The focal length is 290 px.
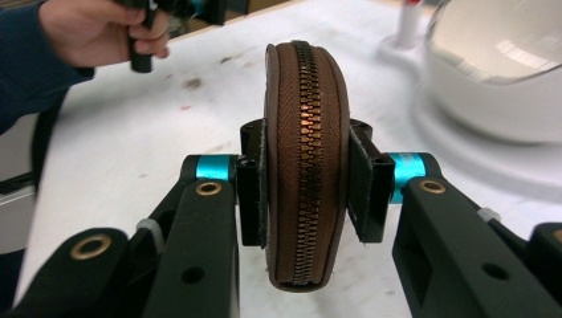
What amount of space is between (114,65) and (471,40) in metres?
0.47

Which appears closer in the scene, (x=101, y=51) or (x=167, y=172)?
(x=167, y=172)

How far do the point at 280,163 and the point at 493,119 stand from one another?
0.15 metres

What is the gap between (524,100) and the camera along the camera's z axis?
0.494ft

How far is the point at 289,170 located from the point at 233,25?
0.48 meters

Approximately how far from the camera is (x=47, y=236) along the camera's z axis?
0.22 meters

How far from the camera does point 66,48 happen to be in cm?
30.4

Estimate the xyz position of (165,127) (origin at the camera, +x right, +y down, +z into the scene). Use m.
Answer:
(-0.120, -0.032, 0.299)

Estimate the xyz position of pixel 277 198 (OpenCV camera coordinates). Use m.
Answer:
(-0.001, 0.013, 0.094)

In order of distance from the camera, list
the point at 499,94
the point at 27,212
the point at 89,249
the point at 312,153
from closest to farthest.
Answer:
the point at 89,249, the point at 312,153, the point at 499,94, the point at 27,212

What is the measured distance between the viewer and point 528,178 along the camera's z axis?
0.17 m

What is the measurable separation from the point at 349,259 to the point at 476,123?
12.2cm

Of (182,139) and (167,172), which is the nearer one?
(167,172)

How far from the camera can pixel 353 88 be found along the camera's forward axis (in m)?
0.30

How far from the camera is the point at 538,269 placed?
6.0 centimetres

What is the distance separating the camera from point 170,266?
50 millimetres

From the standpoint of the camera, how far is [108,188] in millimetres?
247

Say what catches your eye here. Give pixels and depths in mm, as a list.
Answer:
- pouch [305,162]: 90 mm
